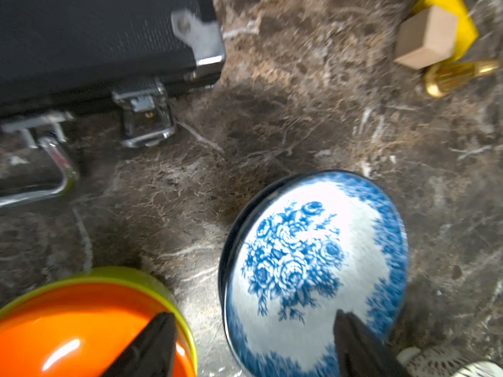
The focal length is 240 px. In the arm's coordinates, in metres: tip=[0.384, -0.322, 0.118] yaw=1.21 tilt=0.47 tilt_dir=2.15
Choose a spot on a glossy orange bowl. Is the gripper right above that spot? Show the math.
Glossy orange bowl: at (38, 356)
Spot straight below the gripper: (220, 245)
Gap right in the image ≈ -0.104 m
Gap up in the image ≈ -0.037 m
Image right, in the arm's axes = (cos(yaw), sin(yaw)) = (cos(1.21), sin(1.21)) = (0.353, 0.936)
Image up, in the arm's axes = (-sin(yaw), cos(yaw)) = (-0.936, 0.353)
Move = gap right × image right + gap up × image up = -0.104 × (0.353, 0.936) + (-0.037) × (-0.936, 0.353) = (-0.002, -0.110) m
Goal = tip + move = (0.384, -0.322) + (-0.002, -0.110) = (0.382, -0.432) m
Distance to move = √((-0.002)² + (-0.110)²) = 0.110 m
Lined up (within 0.02 m)? 0.110 ≥ 0.02, so no
